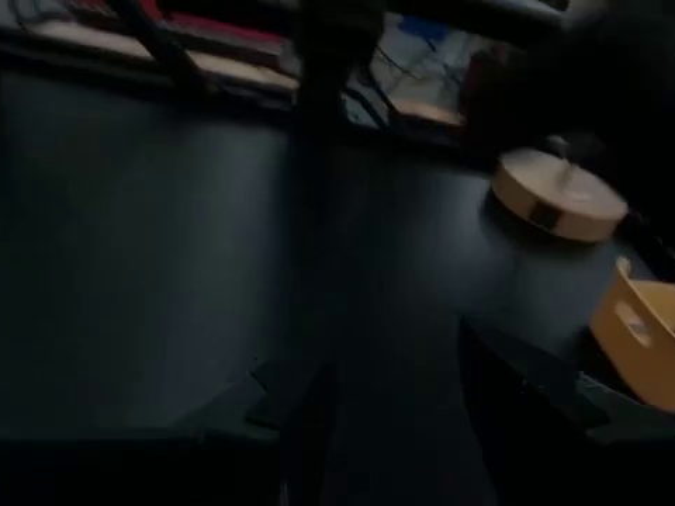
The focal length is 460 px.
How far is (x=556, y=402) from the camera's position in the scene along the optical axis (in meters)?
0.064

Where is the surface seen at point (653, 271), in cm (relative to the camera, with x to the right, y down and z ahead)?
(31.4, 1.9, 44.2)

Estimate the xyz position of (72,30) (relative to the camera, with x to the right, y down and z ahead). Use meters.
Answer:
(-0.334, -0.281, 0.584)

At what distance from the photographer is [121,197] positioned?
1.142ft

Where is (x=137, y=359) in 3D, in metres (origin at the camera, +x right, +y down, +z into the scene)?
(-0.107, 0.057, 0.246)

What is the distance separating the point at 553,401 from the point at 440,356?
0.786 feet

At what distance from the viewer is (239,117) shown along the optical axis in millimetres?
502

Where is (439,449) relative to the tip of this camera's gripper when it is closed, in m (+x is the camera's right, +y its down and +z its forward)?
(0.041, 0.086, 0.134)

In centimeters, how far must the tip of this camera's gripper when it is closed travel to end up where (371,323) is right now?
19.8

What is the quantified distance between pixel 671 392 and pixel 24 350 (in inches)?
14.72

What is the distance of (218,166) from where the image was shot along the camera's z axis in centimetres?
41.4

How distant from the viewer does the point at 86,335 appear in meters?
0.249

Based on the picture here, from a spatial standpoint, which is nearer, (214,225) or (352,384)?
(352,384)

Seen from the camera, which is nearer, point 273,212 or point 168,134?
point 273,212

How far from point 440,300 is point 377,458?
14.0 centimetres

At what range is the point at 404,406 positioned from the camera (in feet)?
0.849

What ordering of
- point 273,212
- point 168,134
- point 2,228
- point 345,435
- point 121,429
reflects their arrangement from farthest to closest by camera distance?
point 168,134, point 273,212, point 2,228, point 345,435, point 121,429

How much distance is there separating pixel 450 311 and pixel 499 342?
25.0cm

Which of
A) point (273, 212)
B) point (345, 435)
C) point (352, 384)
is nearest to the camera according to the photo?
point (345, 435)

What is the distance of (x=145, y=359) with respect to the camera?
0.247m

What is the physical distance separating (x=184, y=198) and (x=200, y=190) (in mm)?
18

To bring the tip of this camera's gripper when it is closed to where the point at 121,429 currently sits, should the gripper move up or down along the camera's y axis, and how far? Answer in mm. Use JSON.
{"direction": "down", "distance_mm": 63}

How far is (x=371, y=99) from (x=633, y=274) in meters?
0.342

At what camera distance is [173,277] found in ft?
0.973

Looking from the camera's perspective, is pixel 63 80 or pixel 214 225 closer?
pixel 214 225

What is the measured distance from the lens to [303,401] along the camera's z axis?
0.220 feet

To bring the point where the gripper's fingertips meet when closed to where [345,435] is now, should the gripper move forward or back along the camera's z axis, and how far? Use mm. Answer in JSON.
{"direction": "forward", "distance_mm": 129}
